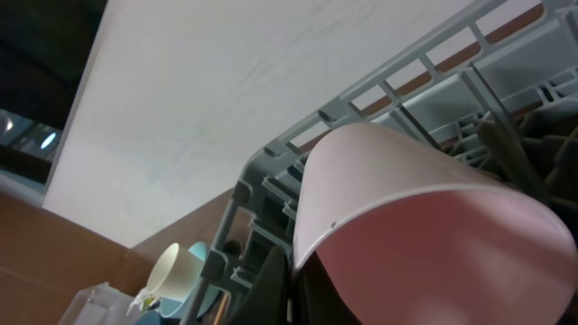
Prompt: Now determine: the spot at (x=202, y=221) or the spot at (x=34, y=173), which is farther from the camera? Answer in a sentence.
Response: That would be the spot at (x=34, y=173).

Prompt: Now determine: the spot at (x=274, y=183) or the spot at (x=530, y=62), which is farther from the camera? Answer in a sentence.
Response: That would be the spot at (x=274, y=183).

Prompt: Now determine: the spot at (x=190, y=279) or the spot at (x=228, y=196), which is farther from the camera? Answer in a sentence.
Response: That would be the spot at (x=228, y=196).

